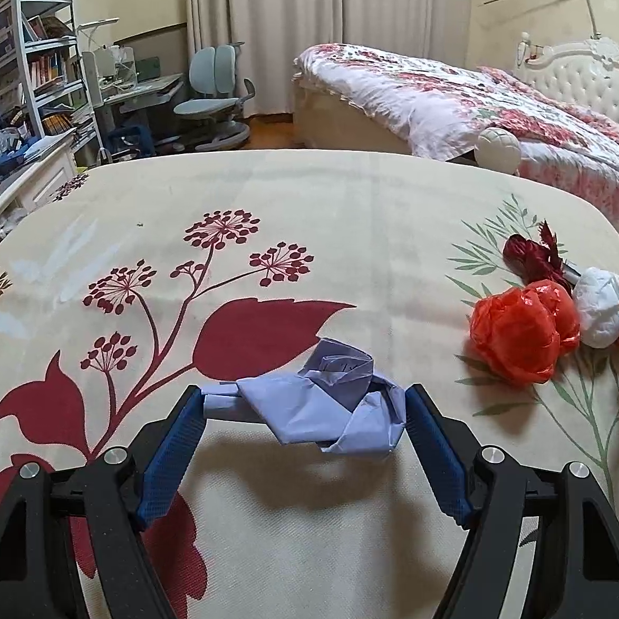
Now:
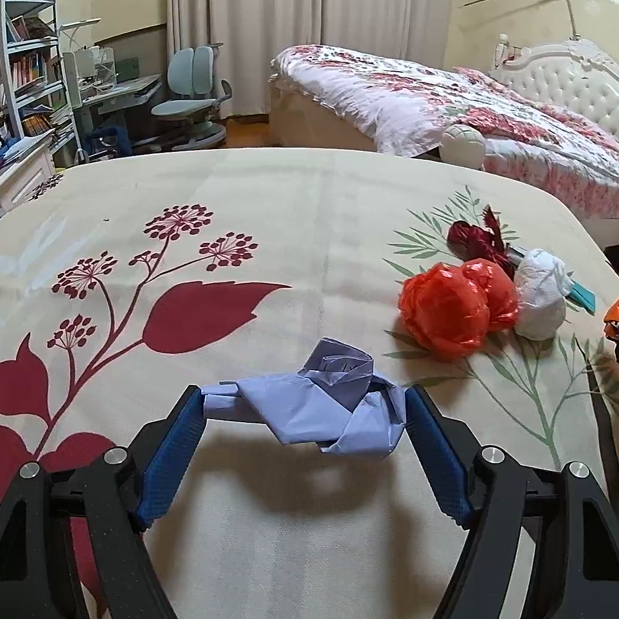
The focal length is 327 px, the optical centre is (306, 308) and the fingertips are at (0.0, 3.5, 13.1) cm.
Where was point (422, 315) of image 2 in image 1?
[498, 342]
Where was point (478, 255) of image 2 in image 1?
[540, 275]
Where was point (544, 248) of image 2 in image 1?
[590, 261]
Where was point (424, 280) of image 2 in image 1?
[500, 305]
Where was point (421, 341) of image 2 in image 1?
[495, 368]
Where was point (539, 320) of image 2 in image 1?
[597, 342]
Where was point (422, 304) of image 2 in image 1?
[500, 331]
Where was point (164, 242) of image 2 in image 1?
[208, 251]
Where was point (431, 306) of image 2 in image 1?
[510, 334]
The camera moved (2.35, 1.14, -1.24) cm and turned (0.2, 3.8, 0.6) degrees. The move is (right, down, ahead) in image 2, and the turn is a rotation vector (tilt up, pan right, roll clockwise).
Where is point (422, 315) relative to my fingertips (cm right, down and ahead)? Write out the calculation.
Same point in image 1: (498, 342)
Lens distortion: too large to triangulate
Estimated depth ≈ 14.5 cm
Right of the camera ≈ 5.4 cm
Down from the camera ≈ 0.3 cm
From the fingertips = (right, down, depth) - fingertips = (5.4, 0.3, 14.5) - (0.0, 3.5, 13.1) = (5.4, -3.2, 1.4) cm
Between the fingers? no
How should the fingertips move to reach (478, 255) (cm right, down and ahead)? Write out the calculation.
Same point in image 1: (540, 275)
Lens distortion: too large to triangulate
Estimated depth ≈ 20.3 cm
Right of the camera ≈ 12.0 cm
Down from the camera ≈ -3.6 cm
From the fingertips = (right, down, depth) - fingertips = (12.0, -3.6, 20.3) - (0.0, 3.5, 13.1) = (12.0, -7.1, 7.2) cm
Between the fingers? no
